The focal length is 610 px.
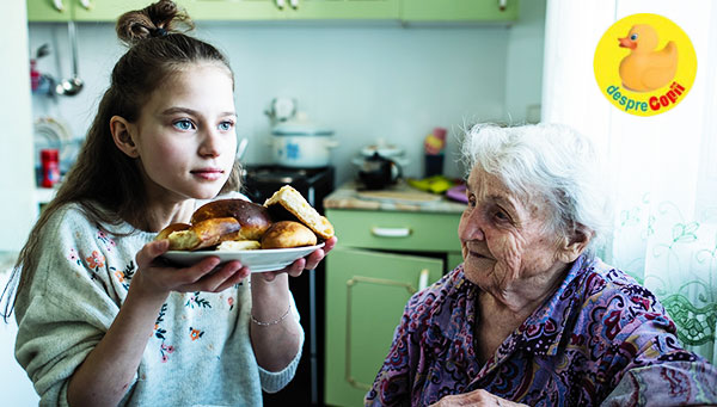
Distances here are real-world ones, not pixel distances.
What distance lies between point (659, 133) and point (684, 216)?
0.18m

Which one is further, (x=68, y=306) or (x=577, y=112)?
(x=577, y=112)

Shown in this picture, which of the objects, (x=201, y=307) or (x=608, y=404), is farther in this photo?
(x=201, y=307)

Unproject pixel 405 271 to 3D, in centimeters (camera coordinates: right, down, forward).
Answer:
(18, 26, 234)

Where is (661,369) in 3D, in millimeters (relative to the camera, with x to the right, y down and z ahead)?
(426, 234, 854)

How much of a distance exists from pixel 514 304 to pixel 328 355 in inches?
60.3

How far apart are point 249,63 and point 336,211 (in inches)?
42.3

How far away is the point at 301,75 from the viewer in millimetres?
3016

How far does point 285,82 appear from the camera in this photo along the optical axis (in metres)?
3.04

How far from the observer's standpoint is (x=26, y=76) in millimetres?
2223

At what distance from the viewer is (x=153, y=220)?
1141mm

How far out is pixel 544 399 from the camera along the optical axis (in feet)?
3.35

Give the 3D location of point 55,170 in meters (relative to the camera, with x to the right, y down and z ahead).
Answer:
(-1.36, -0.15, 2.72)

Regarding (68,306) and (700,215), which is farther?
(700,215)

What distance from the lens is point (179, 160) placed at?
0.96m

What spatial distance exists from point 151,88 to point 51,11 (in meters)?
2.13

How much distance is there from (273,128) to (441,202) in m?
1.09

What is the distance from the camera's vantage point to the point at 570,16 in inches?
65.2

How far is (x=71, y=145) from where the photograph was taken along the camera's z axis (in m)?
3.09

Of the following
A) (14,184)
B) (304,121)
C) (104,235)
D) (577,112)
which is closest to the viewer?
(104,235)

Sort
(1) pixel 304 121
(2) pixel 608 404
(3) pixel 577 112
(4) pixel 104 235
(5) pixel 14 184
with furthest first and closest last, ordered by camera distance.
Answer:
(1) pixel 304 121 → (5) pixel 14 184 → (3) pixel 577 112 → (4) pixel 104 235 → (2) pixel 608 404

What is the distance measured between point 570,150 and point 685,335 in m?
0.47

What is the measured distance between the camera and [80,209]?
42.4 inches
